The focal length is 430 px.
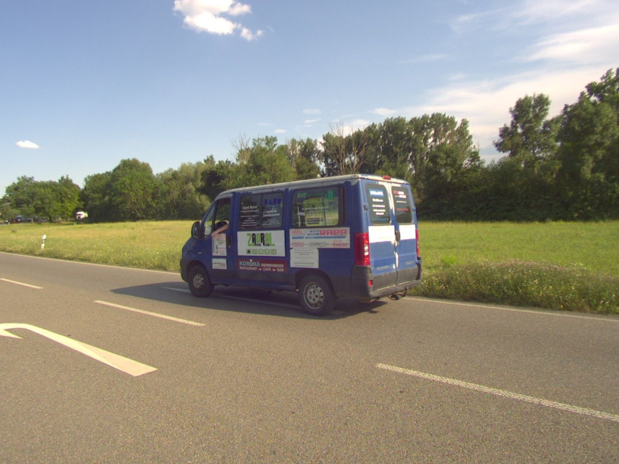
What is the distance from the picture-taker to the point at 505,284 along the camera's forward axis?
25.9 ft

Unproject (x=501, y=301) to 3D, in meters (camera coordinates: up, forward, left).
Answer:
(-1.15, 7.83, -3.27)

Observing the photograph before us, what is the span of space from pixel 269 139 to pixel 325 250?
61.8m

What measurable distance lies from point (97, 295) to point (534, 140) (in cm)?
4342

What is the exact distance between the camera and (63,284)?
1040 cm

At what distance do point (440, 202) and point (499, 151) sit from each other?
148 ft

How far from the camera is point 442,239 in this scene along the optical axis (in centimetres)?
555

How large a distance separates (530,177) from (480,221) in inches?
1435

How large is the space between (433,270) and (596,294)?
3284 millimetres

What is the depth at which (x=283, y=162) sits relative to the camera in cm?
7106

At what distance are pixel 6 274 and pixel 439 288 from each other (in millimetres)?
13607

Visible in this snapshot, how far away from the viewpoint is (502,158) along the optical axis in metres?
45.4

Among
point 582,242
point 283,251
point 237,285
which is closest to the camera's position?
point 283,251

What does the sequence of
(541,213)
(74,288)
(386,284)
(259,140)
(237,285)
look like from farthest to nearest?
(259,140) → (541,213) → (74,288) → (237,285) → (386,284)

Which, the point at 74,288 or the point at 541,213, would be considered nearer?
the point at 74,288

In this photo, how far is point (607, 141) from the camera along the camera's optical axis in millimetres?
35482

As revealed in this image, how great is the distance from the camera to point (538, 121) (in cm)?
4276

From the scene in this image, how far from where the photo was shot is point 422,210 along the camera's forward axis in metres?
5.71

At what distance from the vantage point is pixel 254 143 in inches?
2684

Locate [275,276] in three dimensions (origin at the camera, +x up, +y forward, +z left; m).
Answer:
(-0.71, 7.15, 0.57)

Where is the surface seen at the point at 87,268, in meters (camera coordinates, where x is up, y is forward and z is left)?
(-1.27, 14.56, 7.79)

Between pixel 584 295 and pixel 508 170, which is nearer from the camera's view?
pixel 584 295
